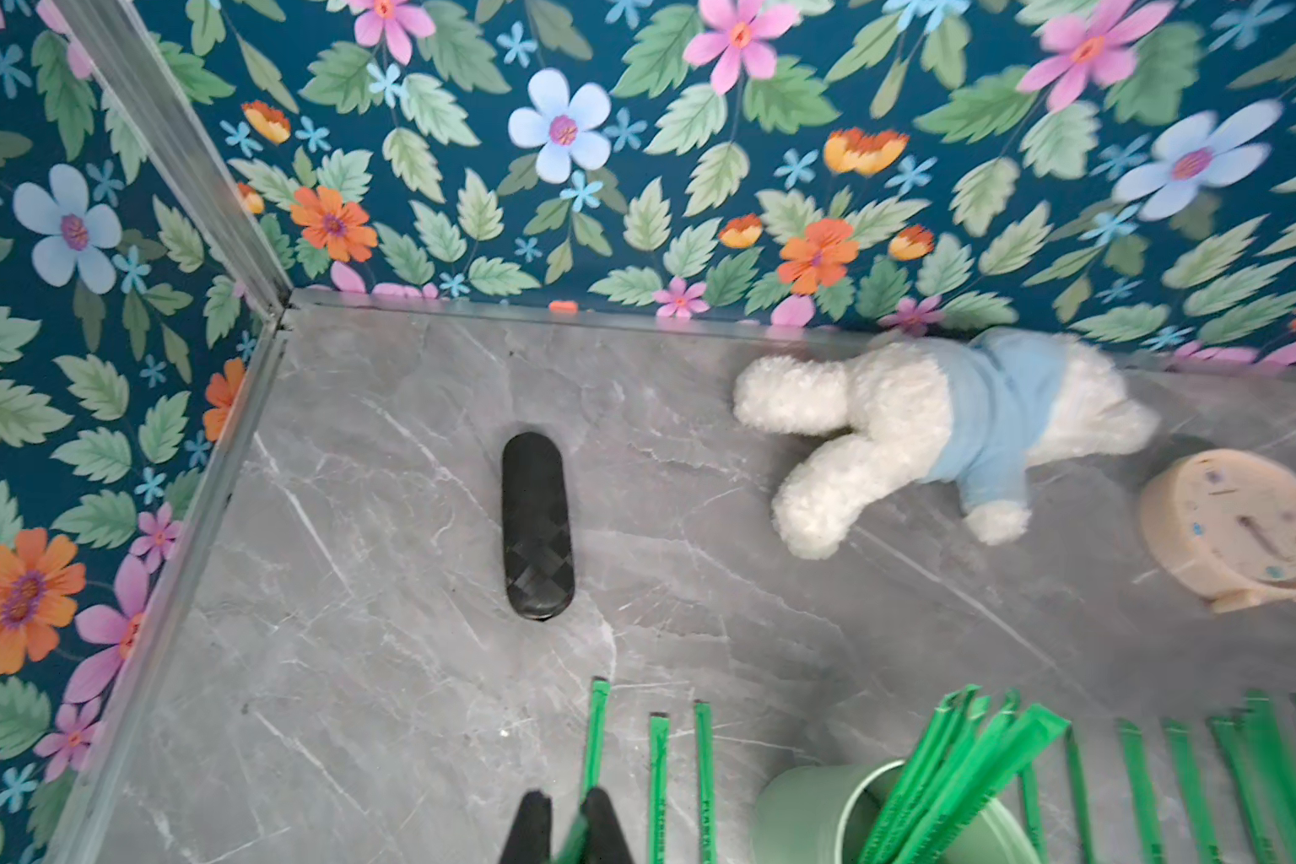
Width-wise, the black oval case at pixel x=537, y=523 comes in at 6 centimeters.
The physical length of the black oval case at pixel x=537, y=523 comes to roughly 17 centimeters.
The real-world distance between the beige clock at pixel x=1240, y=530 and the black oval case at pixel x=537, y=523 is approximately 59 centimeters.
The beige clock at pixel x=1240, y=530 sits 47 centimeters from the camera.
